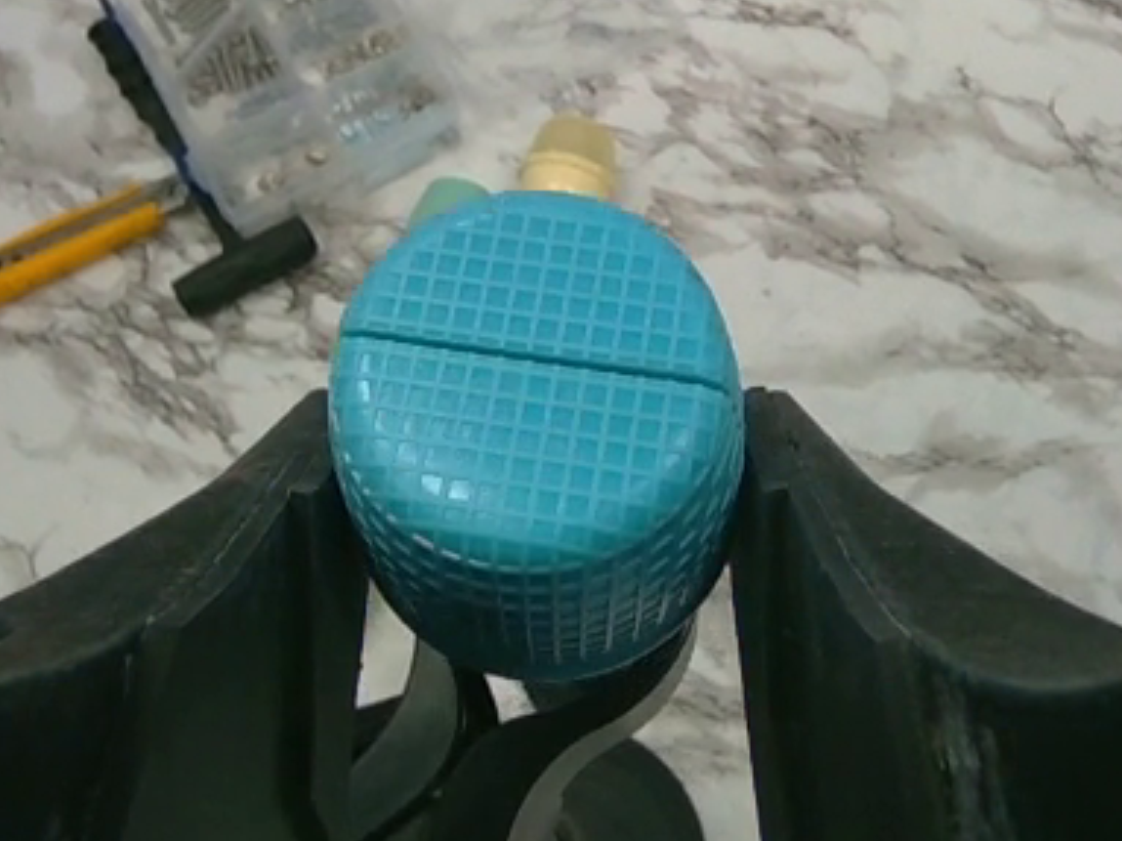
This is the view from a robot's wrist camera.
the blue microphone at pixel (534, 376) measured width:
40 mm
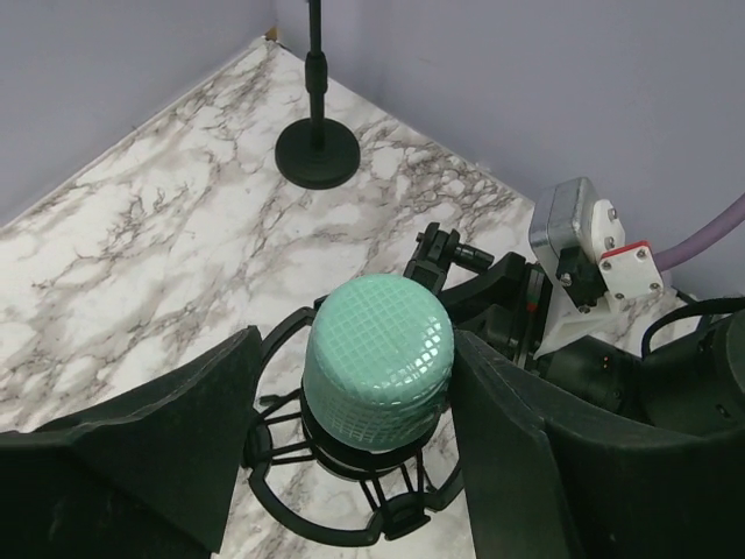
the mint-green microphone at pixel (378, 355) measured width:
39 mm
